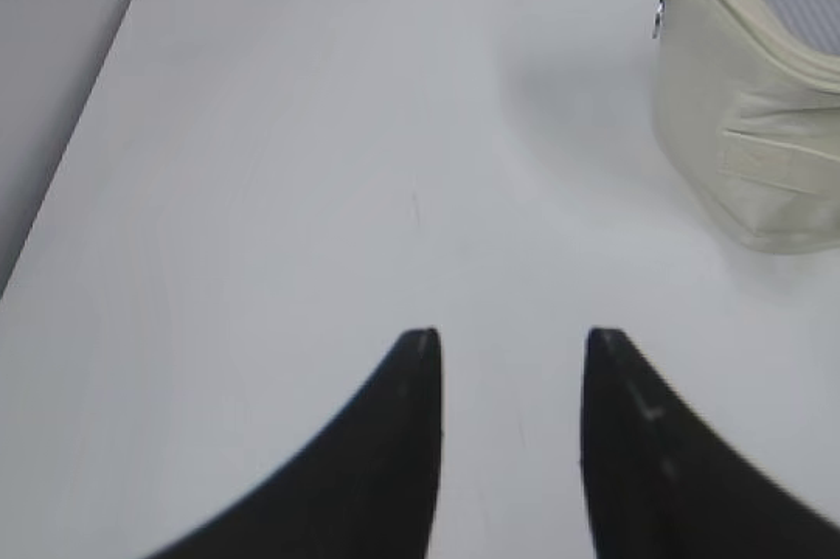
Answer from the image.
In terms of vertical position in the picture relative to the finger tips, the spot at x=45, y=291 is further up.
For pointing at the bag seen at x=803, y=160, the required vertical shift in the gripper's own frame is down.
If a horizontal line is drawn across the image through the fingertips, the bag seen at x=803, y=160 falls above it.
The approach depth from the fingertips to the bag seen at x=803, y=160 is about 26.5 cm.
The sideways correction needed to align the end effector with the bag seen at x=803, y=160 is 15.2 cm to the right.
